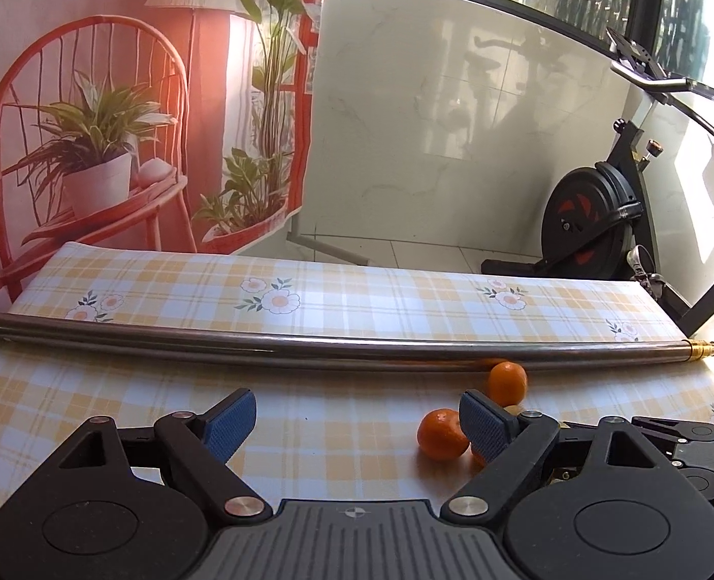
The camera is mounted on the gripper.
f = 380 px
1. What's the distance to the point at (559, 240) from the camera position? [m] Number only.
1.226
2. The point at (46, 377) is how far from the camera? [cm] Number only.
24.0
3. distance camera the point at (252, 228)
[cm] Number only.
98.3
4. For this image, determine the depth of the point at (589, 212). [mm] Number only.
1082
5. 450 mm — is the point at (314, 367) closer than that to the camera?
yes
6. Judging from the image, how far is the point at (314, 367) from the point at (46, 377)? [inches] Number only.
9.5
